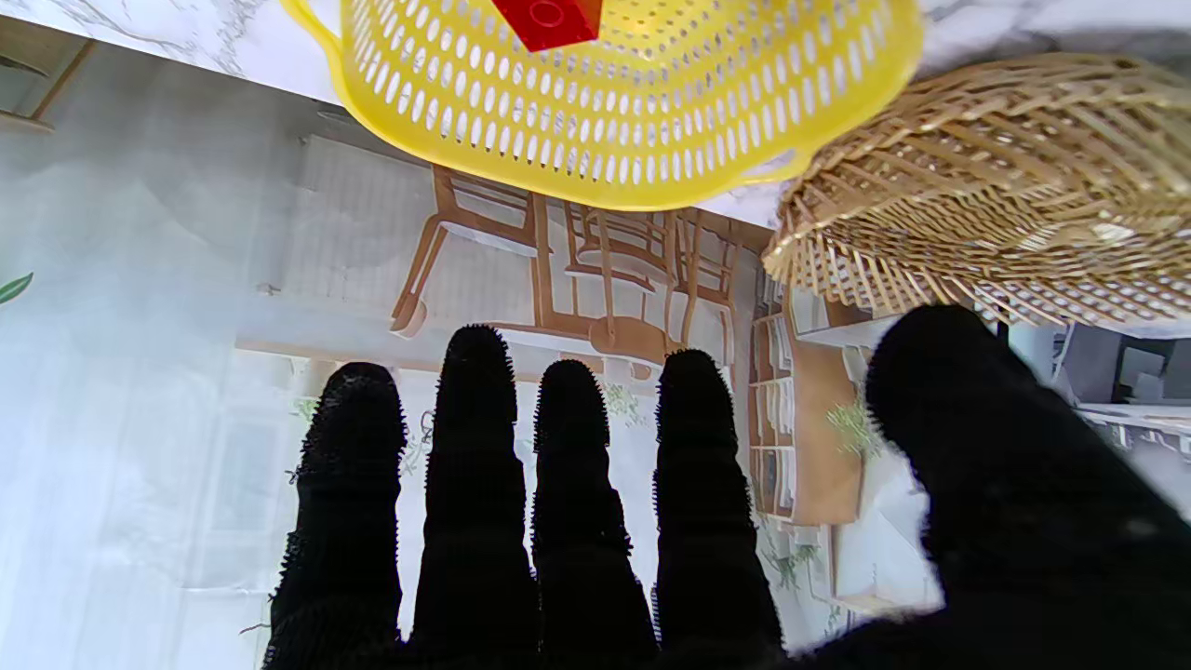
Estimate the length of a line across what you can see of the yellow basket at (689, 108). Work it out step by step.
Actual size ≈ 18.4 cm
Edges: (344, 105), (884, 105)
Size in pixels = 884 - 344 = 540 px
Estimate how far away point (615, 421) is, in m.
0.66
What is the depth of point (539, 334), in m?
0.64
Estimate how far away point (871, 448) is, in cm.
103.5
